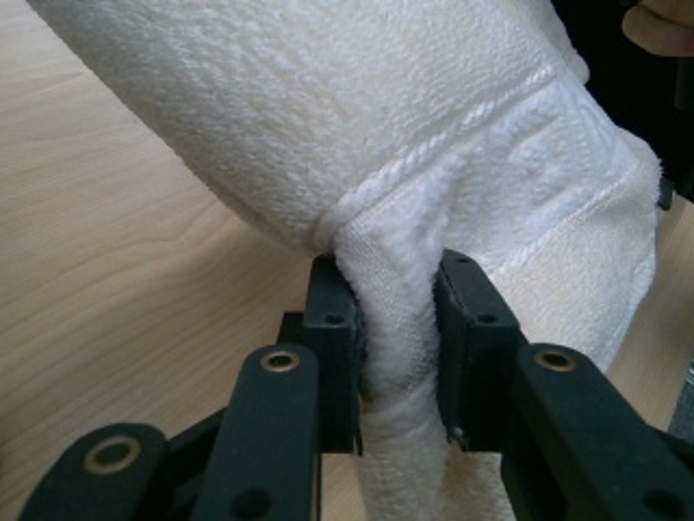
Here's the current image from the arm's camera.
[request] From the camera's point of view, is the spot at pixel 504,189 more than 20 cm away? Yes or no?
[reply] No.
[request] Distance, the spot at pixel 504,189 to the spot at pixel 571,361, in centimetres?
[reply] Estimated: 5.5 cm.
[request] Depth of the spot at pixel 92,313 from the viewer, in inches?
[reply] Roughly 8.4 in from the viewpoint.
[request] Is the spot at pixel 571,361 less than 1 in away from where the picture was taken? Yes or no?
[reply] No.
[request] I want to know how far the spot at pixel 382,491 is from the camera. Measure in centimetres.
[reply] About 8.9 cm.
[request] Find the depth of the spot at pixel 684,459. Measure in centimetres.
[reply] It's about 6.2 cm away.
